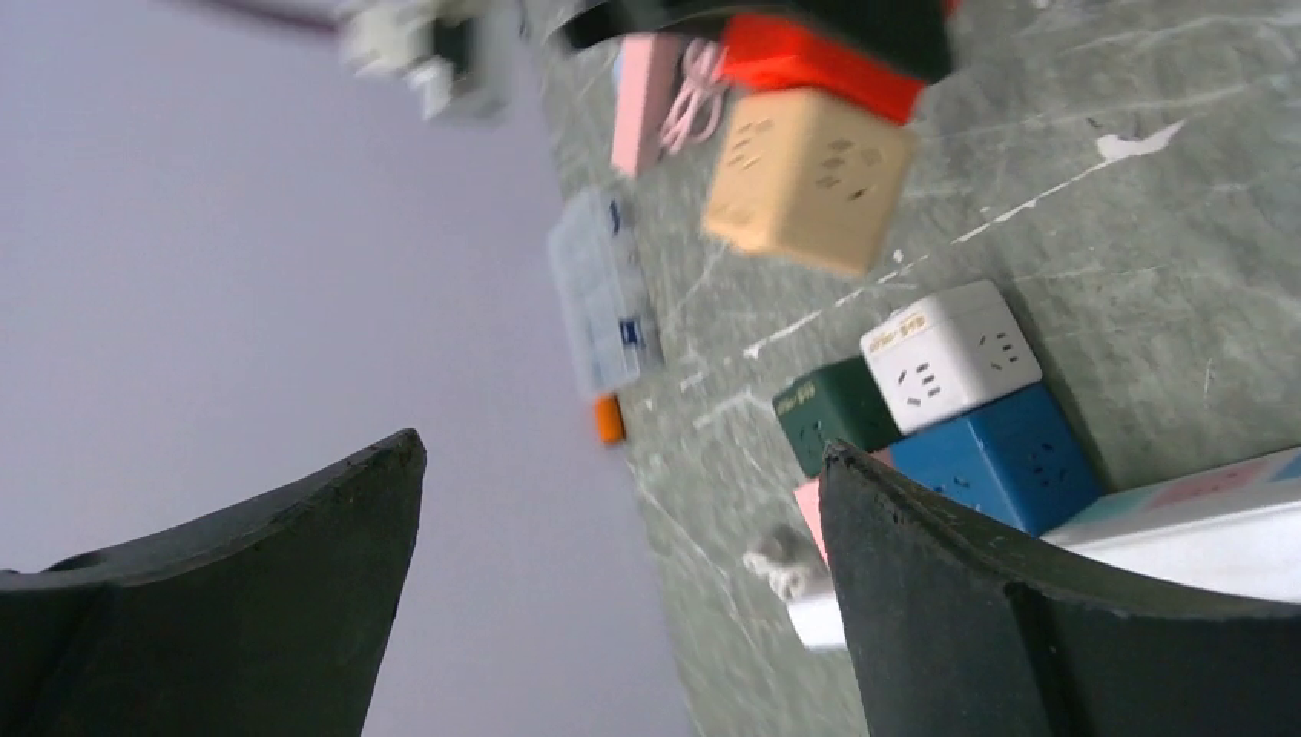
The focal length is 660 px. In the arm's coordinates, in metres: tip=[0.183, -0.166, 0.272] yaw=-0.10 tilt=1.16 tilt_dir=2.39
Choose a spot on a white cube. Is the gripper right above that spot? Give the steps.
White cube: at (950, 360)
Spot straight below the gripper: (1201, 331)
Error right in the picture ≈ -0.071 m
Error up in the picture ≈ -0.023 m
Picture right, in the arm's axes = (cos(yaw), sin(yaw)) = (cos(-0.10), sin(-0.10)) = (0.995, -0.100)
Picture up, in the arm's axes = (-sin(yaw), cos(yaw)) = (0.100, 0.995)
Move = error right × picture right + error up × picture up = -0.071 × (0.995, -0.100) + (-0.023) × (0.100, 0.995) = (-0.073, -0.016) m
Goal = tip + move = (0.183, -0.166) + (-0.073, -0.016) = (0.110, -0.182) m
Distance to move = √((-0.073)² + (-0.016)²) = 0.075 m
Lined up (within 0.02 m)? 0.075 ≥ 0.02, so no
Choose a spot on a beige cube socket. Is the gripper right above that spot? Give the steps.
Beige cube socket: at (815, 160)
Spot straight below the gripper: (1201, 331)
Error right in the picture ≈ -0.063 m
Error up in the picture ≈ 0.064 m
Picture right, in the arm's axes = (cos(yaw), sin(yaw)) = (cos(-0.10), sin(-0.10)) = (0.995, -0.100)
Picture up, in the arm's axes = (-sin(yaw), cos(yaw)) = (0.100, 0.995)
Move = error right × picture right + error up × picture up = -0.063 × (0.995, -0.100) + 0.064 × (0.100, 0.995) = (-0.056, 0.070) m
Goal = tip + move = (0.183, -0.166) + (-0.056, 0.070) = (0.127, -0.096) m
Distance to move = √((-0.056)² + 0.070²) = 0.090 m
Lined up (within 0.02 m)? 0.090 ≥ 0.02, so no
